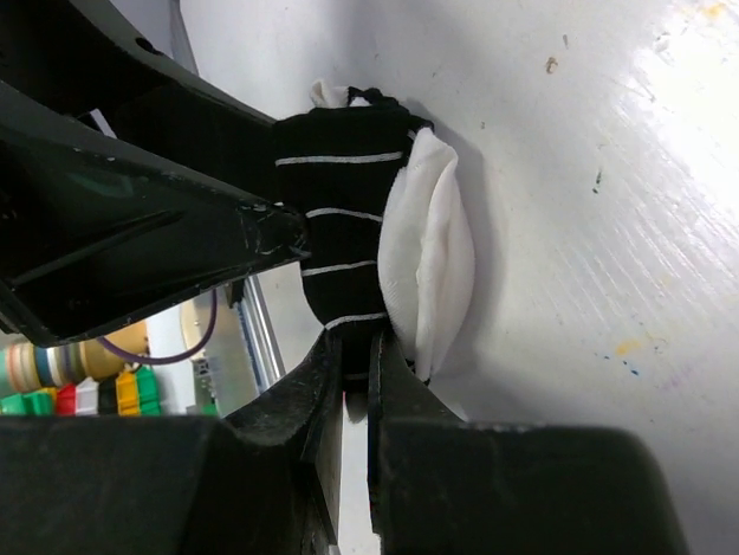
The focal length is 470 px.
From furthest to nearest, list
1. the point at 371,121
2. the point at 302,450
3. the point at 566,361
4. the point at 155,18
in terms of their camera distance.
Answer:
the point at 155,18, the point at 371,121, the point at 566,361, the point at 302,450

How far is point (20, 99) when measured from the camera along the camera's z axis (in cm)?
11.4

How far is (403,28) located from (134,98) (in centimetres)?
9.2

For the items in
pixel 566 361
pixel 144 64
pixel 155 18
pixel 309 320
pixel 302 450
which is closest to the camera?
pixel 302 450

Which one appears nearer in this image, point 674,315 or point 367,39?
point 674,315

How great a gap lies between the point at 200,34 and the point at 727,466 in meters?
0.495

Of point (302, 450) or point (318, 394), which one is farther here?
point (318, 394)

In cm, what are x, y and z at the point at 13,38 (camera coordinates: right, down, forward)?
(-10.8, -7.2, 14.1)

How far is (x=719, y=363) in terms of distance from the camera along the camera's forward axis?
71mm

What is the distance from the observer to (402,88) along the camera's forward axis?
138 mm

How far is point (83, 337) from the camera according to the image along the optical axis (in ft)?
0.447

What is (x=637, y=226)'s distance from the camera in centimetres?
7.9

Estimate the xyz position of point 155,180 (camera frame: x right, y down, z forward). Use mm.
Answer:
(-54, -25, 118)

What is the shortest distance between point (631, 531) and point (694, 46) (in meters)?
0.070

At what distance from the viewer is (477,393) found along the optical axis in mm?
130

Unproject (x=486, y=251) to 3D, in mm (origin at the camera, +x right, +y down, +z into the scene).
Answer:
(29, -7, 116)

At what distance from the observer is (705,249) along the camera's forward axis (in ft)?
0.229

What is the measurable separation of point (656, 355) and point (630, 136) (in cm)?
3.8

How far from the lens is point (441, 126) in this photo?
0.124 metres

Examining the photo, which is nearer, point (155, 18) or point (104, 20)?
point (104, 20)

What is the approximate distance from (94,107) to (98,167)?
2.42 inches

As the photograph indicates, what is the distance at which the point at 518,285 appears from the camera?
0.108 metres

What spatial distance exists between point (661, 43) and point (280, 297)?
270 mm
